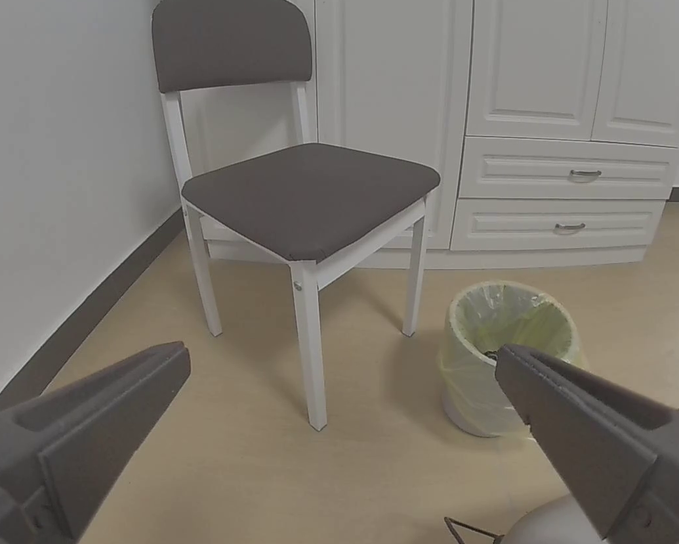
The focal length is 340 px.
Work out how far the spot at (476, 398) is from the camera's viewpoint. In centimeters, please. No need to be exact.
Somewhere near 53 centimeters.
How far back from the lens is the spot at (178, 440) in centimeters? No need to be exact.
I'd say 64 centimeters.
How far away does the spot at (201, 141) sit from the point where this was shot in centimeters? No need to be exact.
89 centimeters from the camera.
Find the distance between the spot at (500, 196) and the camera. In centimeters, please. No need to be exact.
Approximately 92 centimeters.
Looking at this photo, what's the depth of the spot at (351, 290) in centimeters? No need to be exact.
Around 103 centimeters.
